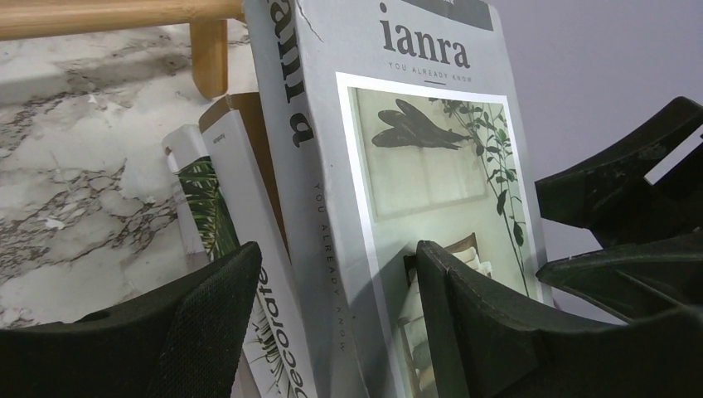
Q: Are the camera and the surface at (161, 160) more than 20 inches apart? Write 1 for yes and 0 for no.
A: 0
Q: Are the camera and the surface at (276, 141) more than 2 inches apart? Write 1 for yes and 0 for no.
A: 1
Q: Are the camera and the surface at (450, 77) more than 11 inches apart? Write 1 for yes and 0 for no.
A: 0
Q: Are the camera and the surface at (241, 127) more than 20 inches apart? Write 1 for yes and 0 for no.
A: 0
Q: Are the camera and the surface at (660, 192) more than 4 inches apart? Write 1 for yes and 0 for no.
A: 1
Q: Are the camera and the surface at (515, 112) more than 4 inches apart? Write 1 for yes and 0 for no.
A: 1
